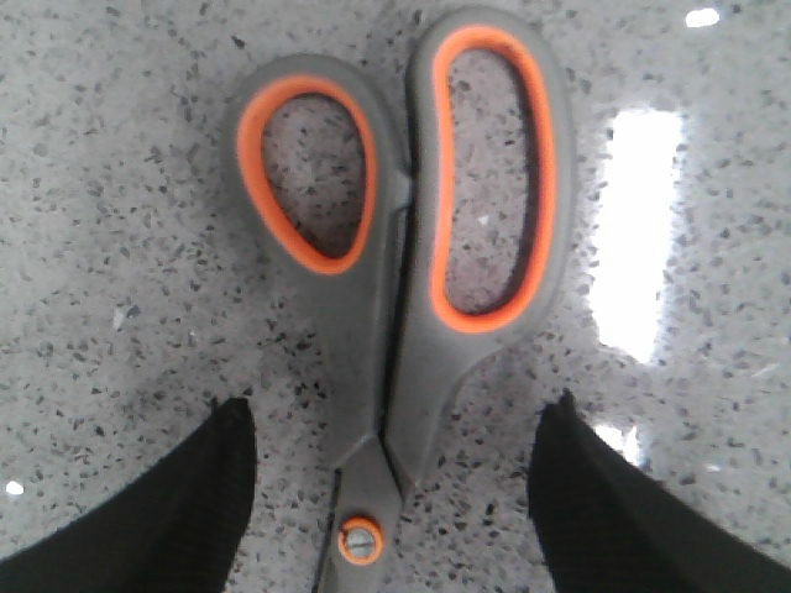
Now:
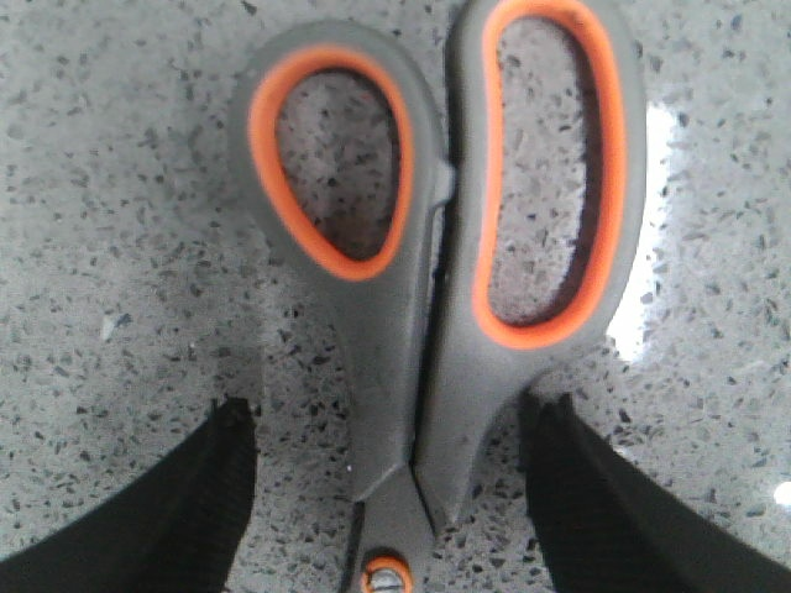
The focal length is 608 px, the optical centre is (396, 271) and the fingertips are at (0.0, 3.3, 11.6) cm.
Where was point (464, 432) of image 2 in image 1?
[425, 407]
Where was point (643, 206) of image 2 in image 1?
[574, 209]
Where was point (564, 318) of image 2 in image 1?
[510, 306]
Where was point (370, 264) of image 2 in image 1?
[342, 261]
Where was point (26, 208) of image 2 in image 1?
[49, 215]
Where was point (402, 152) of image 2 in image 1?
[367, 164]
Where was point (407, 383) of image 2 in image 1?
[375, 364]
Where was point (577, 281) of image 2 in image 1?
[522, 274]
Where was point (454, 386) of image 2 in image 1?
[415, 366]
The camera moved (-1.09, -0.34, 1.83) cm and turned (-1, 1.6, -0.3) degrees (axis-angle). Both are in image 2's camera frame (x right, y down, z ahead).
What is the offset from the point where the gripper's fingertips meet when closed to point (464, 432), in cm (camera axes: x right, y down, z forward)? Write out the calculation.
Match in image 1: (425, 407)
Lens distortion: small
With the camera's turn undone = (425, 407) rotated by (1, -1.6, 0.3) degrees = (407, 396)
Parallax in x = 407 - 464 = -57 px
Pixels from centre = 407 - 396 = 11 px
Depth = (focal length * move right - pixels from centre * move ahead) / parallax = (608 * (-1.09) - 11 * 1.83) / (-57) = (-662.72 - 20.13) / (-57) = -682.85 / (-57) = 12.0 cm
Right of the camera = (x - centre x) * depth / focal length = (464 - 396) * 12.0 / 608 = 1.3 cm
Down from the camera = (y - centre y) * depth / focal length = (432 - 271) * 12.0 / 608 = 3.2 cm
From the fingertips = (right, down, depth) - fingertips = (1.3, 3.2, 12.0) - (0.0, 3.3, 11.6) = (1.3, -0.1, 0.4) cm
Between the fingers? yes
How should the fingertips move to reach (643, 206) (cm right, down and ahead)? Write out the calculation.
Match in image 1: (574, 209)
Lens distortion: small
With the camera's turn undone = (574, 209) rotated by (1, -1.6, 0.3) degrees = (556, 200)
Parallax in x = 556 - 643 = -87 px
Pixels from centre = 556 - 396 = 160 px
Depth = (focal length * move right - pixels from centre * move ahead) / parallax = (608 * (-1.09) - 160 * 1.83) / (-87) = (-662.72 - 292.8) / (-87) = -955.52 / (-87) = 11.0 cm
Right of the camera = (x - centre x) * depth / focal length = (643 - 396) * 11.0 / 608 = 4.5 cm
Down from the camera = (y - centre y) * depth / focal length = (206 - 271) * 11.0 / 608 = -1.2 cm
From the fingertips = (right, down, depth) - fingertips = (4.5, -1.2, 11.0) - (0.0, 3.3, 11.6) = (4.5, -4.5, -0.6) cm
Between the fingers? no
